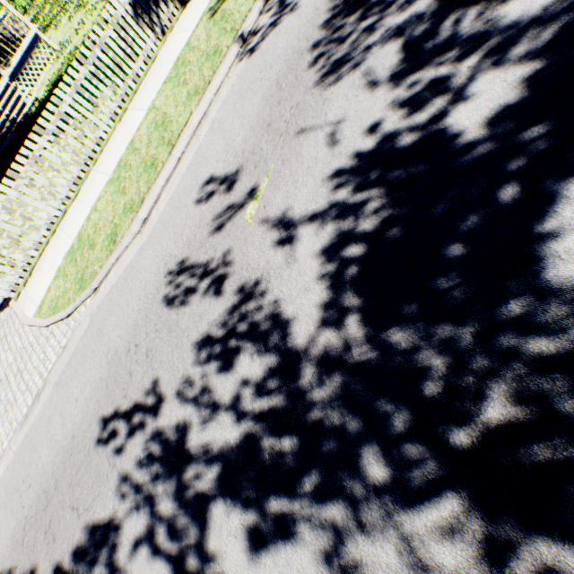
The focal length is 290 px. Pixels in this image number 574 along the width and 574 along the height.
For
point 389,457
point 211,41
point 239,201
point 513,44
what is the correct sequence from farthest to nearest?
point 211,41 → point 239,201 → point 513,44 → point 389,457

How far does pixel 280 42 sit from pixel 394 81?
2737mm

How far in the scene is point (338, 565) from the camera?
2.35m

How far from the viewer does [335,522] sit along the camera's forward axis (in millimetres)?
2451

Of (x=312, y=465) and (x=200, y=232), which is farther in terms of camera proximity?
(x=200, y=232)

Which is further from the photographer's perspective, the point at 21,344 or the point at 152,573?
the point at 21,344

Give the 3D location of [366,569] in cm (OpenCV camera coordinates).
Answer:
(62, 222, 226)

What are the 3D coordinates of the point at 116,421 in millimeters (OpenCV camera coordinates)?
(-2458, 1942, 4129)

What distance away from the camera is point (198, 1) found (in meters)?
7.20

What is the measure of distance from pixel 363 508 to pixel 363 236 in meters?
2.52

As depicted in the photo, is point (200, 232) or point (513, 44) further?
point (200, 232)

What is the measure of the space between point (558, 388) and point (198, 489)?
3.46m

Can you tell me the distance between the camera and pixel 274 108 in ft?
15.0

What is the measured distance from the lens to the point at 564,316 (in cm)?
214

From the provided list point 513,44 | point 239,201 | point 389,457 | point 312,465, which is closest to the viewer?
point 389,457

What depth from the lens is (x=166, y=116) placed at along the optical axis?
6117 mm

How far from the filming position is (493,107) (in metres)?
2.86

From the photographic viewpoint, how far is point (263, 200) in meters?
4.07

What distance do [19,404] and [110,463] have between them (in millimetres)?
3218

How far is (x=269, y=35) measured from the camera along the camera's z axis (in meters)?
5.32

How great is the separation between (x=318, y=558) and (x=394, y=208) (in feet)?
10.9

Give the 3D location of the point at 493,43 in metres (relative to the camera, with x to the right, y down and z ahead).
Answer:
(2.21, -2.61, 3.07)

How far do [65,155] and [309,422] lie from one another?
27.4ft
